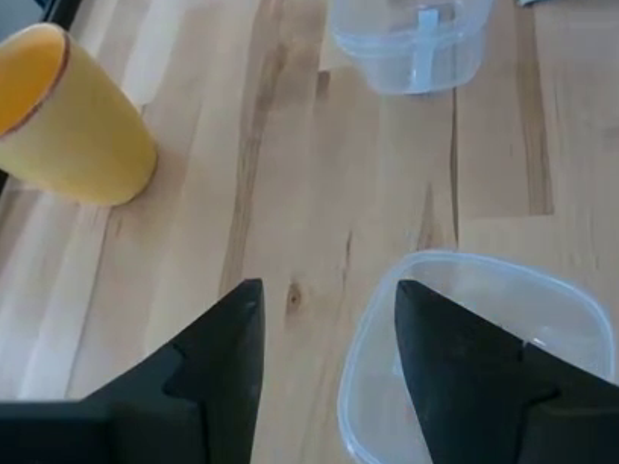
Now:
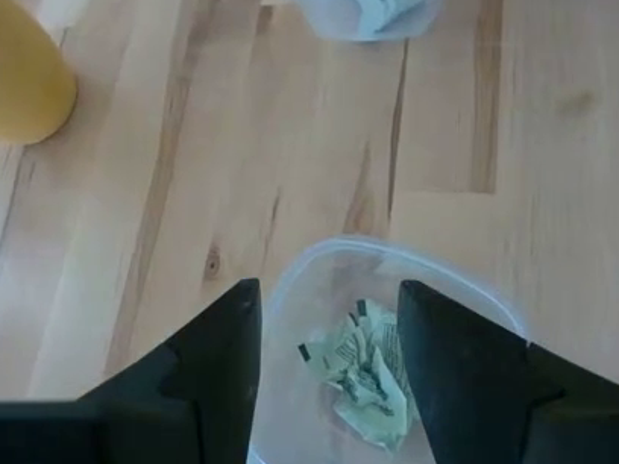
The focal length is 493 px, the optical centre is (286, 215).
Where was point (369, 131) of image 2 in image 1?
[429, 169]
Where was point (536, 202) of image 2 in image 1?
[594, 218]
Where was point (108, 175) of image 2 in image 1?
[190, 227]
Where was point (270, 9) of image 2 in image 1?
[328, 74]
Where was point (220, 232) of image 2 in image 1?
[299, 269]
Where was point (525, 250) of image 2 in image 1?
[591, 262]
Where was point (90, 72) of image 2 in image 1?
[168, 140]
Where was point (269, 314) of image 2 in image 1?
[352, 340]
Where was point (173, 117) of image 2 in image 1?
[247, 172]
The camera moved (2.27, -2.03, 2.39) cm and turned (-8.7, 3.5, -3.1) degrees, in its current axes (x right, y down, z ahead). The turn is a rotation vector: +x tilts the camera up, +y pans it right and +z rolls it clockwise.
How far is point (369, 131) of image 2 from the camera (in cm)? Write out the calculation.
Same point in image 1: (429, 169)
Lens distortion: small
Corrected for the turn = (429, 169) rotated by (8.7, -3.5, 3.1) degrees = (404, 100)
Disparity in x = 404 - 369 = 35 px
Pixels from centre = 404 - 286 = 118 px
Depth = (focal length × move right - pixels from centre × move ahead) / disparity = (493 × 2.27 - 118 × 2.39) / 35 = (1119.11 - 282.02) / 35 = 837.09 / 35 = 23.9 cm
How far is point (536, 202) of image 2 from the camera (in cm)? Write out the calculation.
Same point in image 1: (594, 218)
Lens distortion: small
Corrected for the turn = (594, 218) rotated by (8.7, -3.5, 3.1) degrees = (557, 159)
Disparity in y = 159 - 202 = -43 px
Pixels from centre = 159 - 215 = -56 px
Depth = (focal length × move down - pixels from centre × move ahead) / disparity = (493 × (-2.03) - (-56) × 2.39) / (-43) = (-1000.79 - (-133.84)) / (-43) = -866.95 / (-43) = 20.2 cm
